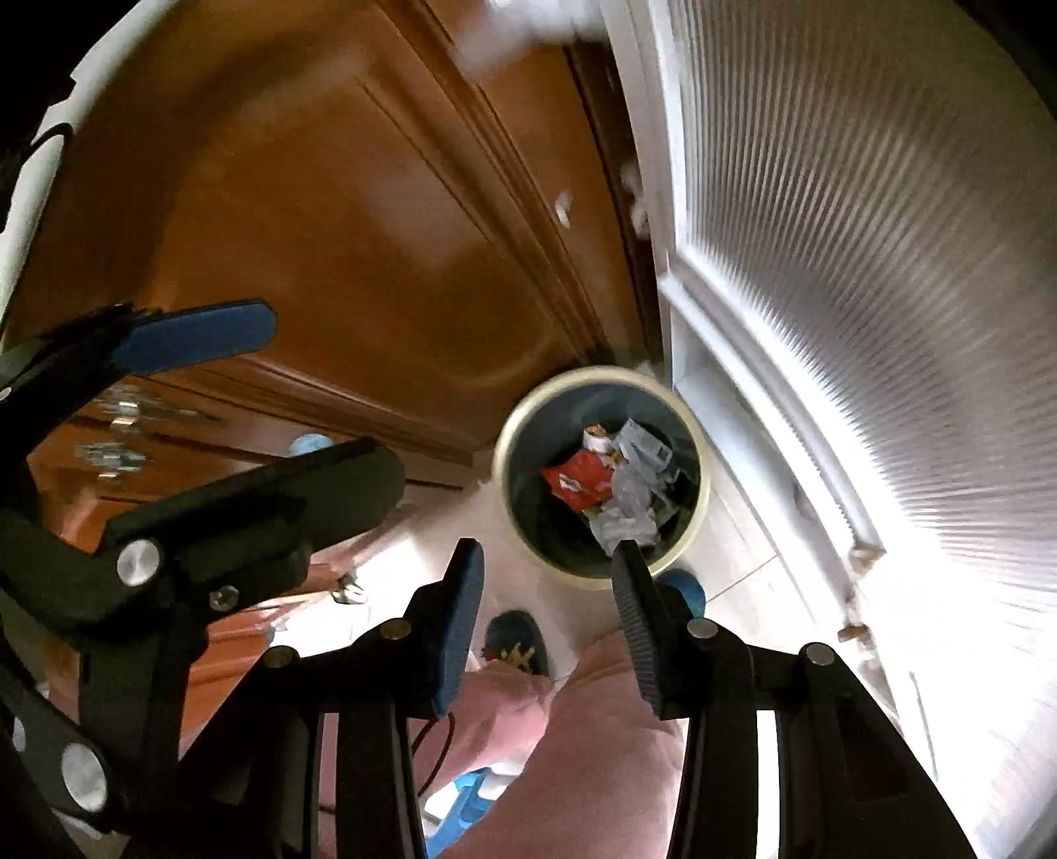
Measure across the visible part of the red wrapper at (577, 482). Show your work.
Actual span: about 8.0 cm
Opposite edges: (554, 495), (607, 467)
Span in pixels = sqrt((607 - 554)^2 + (495 - 467)^2) = 60 px
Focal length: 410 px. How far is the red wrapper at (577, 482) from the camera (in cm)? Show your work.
Depth = focal length * actual span / span in pixels = 410 * 8.0 / 60 = 54.7 cm
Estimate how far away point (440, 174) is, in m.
0.204
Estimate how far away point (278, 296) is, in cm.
21.6
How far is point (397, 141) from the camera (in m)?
0.169
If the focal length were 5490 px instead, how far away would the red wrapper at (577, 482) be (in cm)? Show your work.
Depth = focal length * actual span / span in pixels = 5490 * 8.0 / 60 = 732.0 cm
